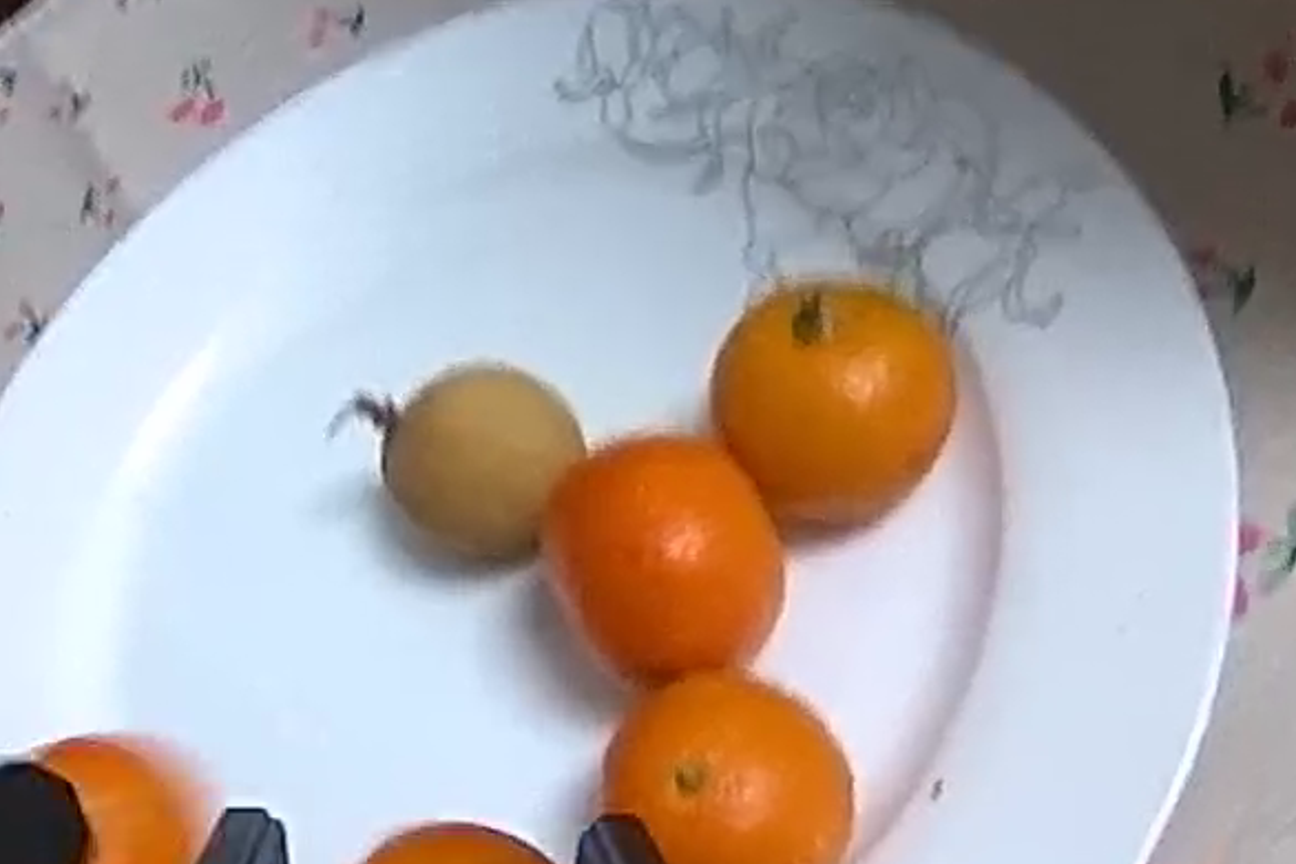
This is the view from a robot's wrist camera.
Width across the yellowish fruit at (481, 440), please.
A) 6.0 cm
B) 1.3 cm
C) 2.8 cm
Answer:
C) 2.8 cm
Tell me: the orange at (726, 770) or the yellowish fruit at (481, 440), which is nearer the camera?
A) the yellowish fruit
B) the orange
Answer:
B) the orange
Please report the distance between the lens and the white plate.
A) 26.2 cm
B) 18.5 cm
Answer:
A) 26.2 cm
